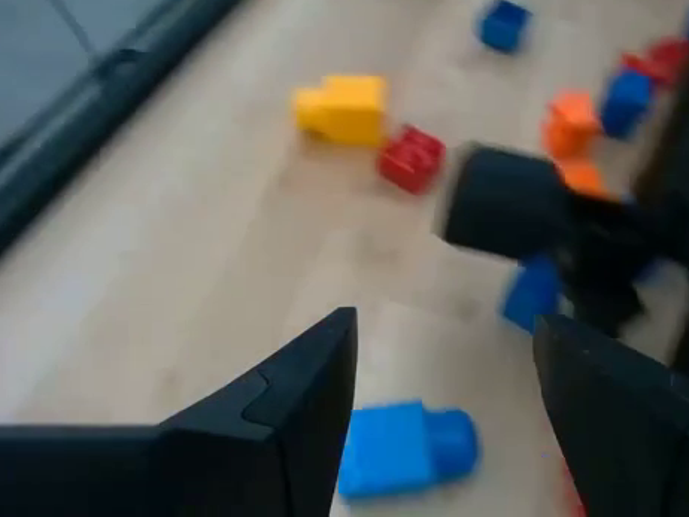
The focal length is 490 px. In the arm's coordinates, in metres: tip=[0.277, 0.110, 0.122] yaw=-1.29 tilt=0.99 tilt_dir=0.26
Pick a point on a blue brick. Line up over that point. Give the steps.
Blue brick: pixel (406, 446)
Going straight down, the gripper lands at: (420, 454)
Offset right in the image ≈ -0.006 m
Offset up in the image ≈ 0.004 m
Image right, in the arm's axes = (cos(yaw), sin(yaw)) = (cos(-1.29), sin(-1.29)) = (0.277, -0.961)
Image up, in the arm's axes = (-sin(yaw), cos(yaw)) = (0.961, 0.277)
Move = offset right × image right + offset up × image up = -0.006 × (0.277, -0.961) + 0.004 × (0.961, 0.277) = (0.002, 0.007) m
Goal = tip + move = (0.277, 0.110) + (0.002, 0.007) = (0.279, 0.117) m
Distance to move = √(0.002² + 0.007²) = 0.007 m
Lined up already (within 0.02 m)? 0.007 < 0.02, so yes
